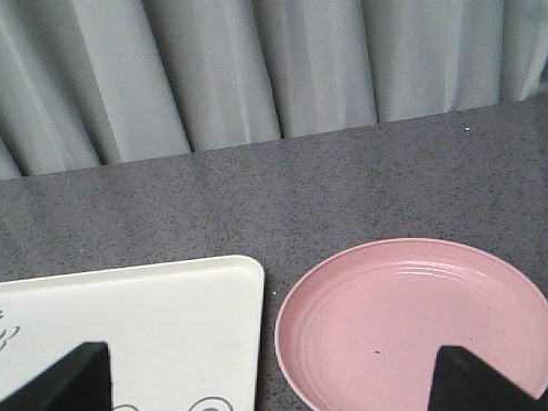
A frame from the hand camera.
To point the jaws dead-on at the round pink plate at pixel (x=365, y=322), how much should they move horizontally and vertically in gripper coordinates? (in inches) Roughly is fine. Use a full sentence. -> It's 3 inches right and 6 inches down in the gripper's frame.
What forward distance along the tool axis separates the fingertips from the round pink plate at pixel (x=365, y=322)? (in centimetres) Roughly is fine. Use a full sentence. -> The remaining forward travel before the fingers are even with the round pink plate at pixel (x=365, y=322) is 29 centimetres.
